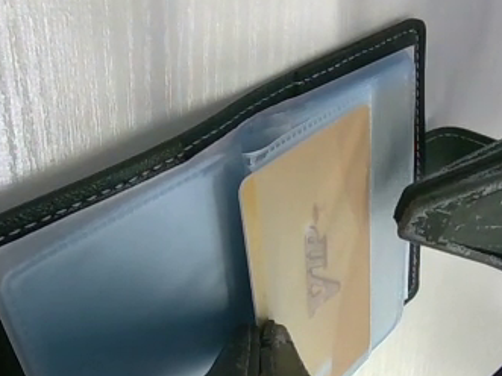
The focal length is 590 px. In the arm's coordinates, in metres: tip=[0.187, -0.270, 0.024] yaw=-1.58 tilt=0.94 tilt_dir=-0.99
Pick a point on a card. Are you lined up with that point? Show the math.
Card: at (311, 255)
Where the gripper would land, going straight down: (220, 320)
Error right in the image ≈ 0.022 m
Error up in the image ≈ 0.015 m
Image right, in the arm's axes = (cos(yaw), sin(yaw)) = (cos(-1.58), sin(-1.58)) = (-0.009, -1.000)
Image up, in the arm's axes = (-sin(yaw), cos(yaw)) = (1.000, -0.009)
Move = error right * image right + error up * image up = 0.022 * (-0.009, -1.000) + 0.015 * (1.000, -0.009) = (0.015, -0.022) m
Target = tip + move = (0.187, -0.270) + (0.015, -0.022) = (0.202, -0.292) m
Length of the move = sqrt(0.015^2 + (-0.022)^2) = 0.027 m
Lined up (within 0.02 m)? 0.027 >= 0.02, so no
